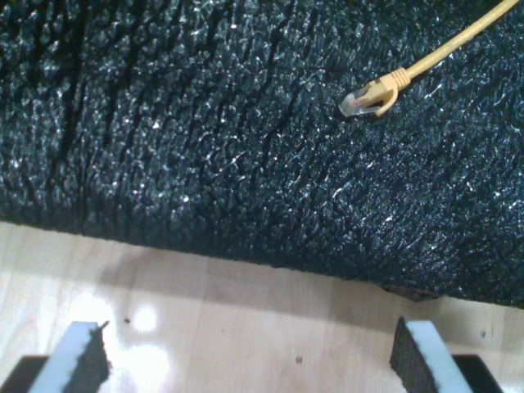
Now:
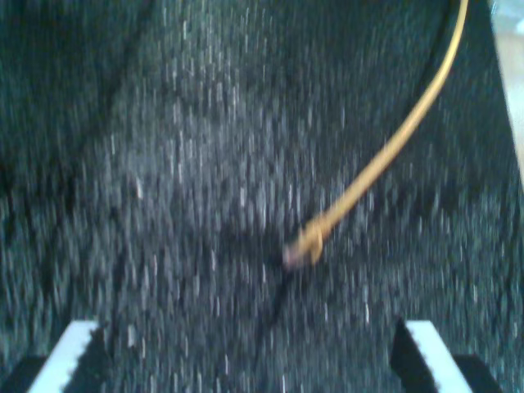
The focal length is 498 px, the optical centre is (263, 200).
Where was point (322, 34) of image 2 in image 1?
out of view
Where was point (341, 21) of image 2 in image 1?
out of view
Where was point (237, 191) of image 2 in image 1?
out of view
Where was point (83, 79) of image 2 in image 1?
out of view
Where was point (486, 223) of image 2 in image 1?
out of view
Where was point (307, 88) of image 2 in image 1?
out of view
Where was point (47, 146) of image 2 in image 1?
out of view
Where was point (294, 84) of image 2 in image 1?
out of view
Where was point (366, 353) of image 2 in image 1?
[410, 134]
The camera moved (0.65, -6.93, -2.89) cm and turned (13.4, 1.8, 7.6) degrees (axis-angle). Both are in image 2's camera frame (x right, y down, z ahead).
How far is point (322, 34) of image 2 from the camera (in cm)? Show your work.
In image 1: out of view, so can't triangulate
Depth ~ 38.3 cm
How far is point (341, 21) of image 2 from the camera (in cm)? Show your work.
In image 1: out of view, so can't triangulate
Depth ~ 39.0 cm
